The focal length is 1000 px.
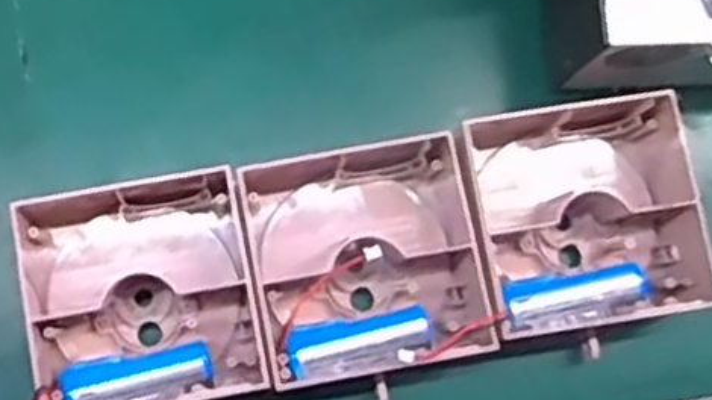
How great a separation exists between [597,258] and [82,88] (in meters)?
0.266

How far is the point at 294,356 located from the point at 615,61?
0.201 metres

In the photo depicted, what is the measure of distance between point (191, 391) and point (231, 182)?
3.71 inches

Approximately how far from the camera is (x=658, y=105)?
18.79 inches

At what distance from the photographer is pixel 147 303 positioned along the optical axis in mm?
469

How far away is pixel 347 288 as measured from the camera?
1.576 ft

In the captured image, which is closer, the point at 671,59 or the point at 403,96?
the point at 671,59

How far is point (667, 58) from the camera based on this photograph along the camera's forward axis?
46.6cm

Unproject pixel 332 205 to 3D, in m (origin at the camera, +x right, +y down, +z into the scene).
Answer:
(-0.012, 0.002, 0.488)

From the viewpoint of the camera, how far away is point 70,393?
1.437 ft

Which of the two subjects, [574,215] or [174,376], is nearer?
[174,376]

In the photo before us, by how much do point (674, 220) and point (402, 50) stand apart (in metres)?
0.155

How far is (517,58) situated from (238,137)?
0.149m

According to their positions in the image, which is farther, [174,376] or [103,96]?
[103,96]

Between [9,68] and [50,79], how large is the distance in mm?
21

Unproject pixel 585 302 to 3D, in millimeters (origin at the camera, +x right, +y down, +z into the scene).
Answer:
(104, 47, 476)

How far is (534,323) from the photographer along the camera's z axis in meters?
0.472

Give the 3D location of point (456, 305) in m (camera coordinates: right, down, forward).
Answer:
(0.047, 0.050, 0.485)

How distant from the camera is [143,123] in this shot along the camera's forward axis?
0.499 meters

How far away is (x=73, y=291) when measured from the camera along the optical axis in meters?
0.465

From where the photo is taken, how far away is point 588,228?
0.498 meters
